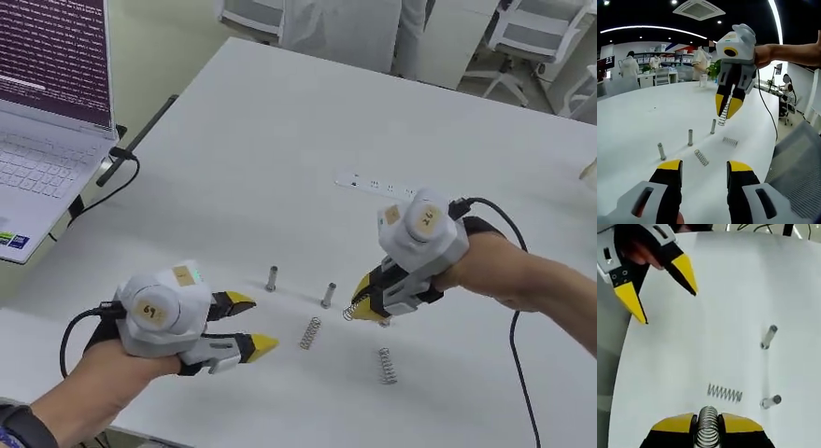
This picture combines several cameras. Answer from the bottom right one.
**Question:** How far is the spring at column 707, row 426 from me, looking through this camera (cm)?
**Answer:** 11.0 cm

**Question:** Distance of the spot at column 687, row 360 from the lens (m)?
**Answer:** 0.280 m

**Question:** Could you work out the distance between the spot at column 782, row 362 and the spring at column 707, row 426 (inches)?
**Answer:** 7.9 in

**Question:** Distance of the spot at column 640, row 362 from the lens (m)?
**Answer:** 0.281 m

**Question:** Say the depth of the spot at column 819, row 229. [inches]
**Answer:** 73.1 in

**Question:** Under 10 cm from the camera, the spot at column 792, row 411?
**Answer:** No

